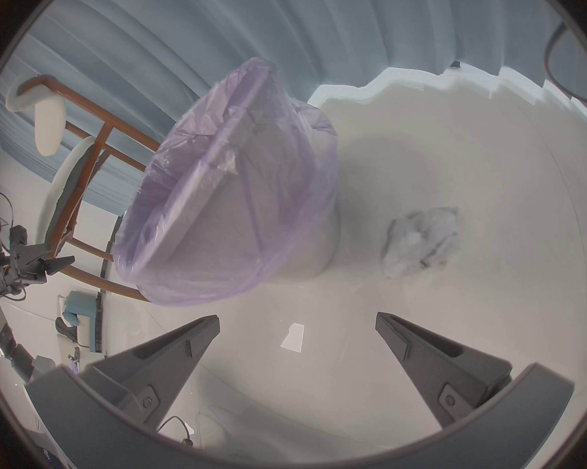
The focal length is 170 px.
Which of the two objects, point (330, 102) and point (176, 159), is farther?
point (330, 102)

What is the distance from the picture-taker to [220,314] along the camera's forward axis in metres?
0.354

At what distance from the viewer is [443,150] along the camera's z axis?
217mm

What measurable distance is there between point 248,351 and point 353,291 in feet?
0.762

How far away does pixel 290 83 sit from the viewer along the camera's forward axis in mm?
349

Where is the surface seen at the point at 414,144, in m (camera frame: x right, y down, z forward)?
(0.223, -0.166, 0.248)

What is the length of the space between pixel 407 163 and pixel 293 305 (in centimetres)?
31.6

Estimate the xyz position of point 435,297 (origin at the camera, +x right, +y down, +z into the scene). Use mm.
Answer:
(184, 83, 172)

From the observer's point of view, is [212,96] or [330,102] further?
[330,102]

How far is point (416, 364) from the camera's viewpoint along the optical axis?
0.171 ft

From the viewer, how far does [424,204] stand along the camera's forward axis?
0.217m

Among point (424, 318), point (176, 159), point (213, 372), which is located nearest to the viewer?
point (424, 318)

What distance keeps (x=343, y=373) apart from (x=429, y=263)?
0.190 metres

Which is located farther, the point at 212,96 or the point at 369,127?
the point at 369,127

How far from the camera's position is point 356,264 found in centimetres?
24.5

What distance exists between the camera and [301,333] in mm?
249

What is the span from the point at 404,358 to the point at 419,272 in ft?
0.417

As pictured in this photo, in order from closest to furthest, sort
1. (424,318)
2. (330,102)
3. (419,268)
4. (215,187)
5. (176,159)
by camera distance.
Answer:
1. (215,187)
2. (419,268)
3. (424,318)
4. (176,159)
5. (330,102)

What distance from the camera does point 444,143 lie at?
0.218 m

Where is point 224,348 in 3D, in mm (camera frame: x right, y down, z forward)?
(-150, 248, 315)

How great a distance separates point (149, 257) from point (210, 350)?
389 millimetres

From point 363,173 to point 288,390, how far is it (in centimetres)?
40.1

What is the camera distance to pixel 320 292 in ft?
0.848
